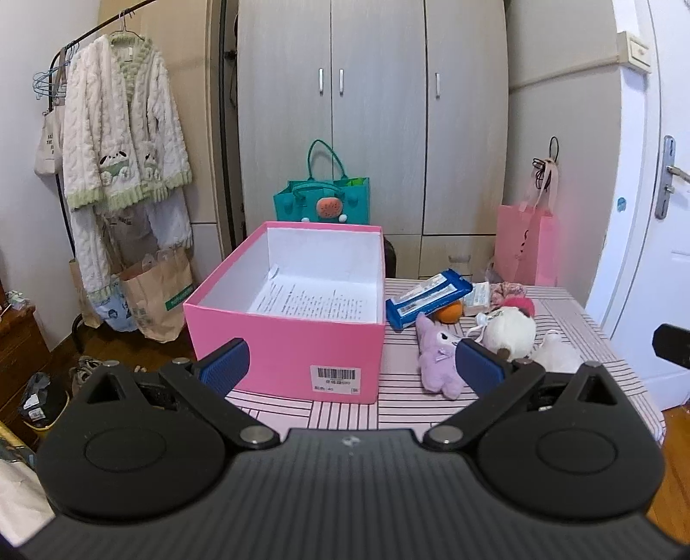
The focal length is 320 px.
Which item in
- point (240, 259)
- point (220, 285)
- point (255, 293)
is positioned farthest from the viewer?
point (255, 293)

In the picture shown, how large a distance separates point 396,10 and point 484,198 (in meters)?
0.840

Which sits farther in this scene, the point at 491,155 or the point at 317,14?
the point at 491,155

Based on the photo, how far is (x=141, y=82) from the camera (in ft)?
2.845

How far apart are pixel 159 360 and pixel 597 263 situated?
66.62 inches

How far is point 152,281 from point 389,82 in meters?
1.176

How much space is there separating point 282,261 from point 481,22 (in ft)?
3.942

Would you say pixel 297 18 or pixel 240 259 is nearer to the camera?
pixel 240 259

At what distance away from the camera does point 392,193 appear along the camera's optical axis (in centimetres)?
121.6

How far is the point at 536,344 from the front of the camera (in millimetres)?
417

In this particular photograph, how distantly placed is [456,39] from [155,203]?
4.520ft

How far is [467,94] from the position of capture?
105.5 cm

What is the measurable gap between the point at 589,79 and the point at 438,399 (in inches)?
34.54

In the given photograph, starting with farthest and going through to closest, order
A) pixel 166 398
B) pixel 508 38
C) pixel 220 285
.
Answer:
pixel 508 38 → pixel 220 285 → pixel 166 398

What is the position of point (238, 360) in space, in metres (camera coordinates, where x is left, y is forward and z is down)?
(0.046, 0.124, 0.039)

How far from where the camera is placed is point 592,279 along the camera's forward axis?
0.662 m

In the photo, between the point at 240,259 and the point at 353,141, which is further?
the point at 353,141

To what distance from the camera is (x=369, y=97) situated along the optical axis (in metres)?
1.062

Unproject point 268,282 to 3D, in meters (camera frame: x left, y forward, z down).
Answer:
(0.147, 0.574, 0.030)

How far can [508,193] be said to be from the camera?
47.64 inches

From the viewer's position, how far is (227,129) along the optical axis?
1246mm

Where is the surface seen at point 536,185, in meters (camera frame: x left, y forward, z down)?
(-0.606, 0.895, -0.264)

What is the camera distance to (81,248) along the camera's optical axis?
806 millimetres
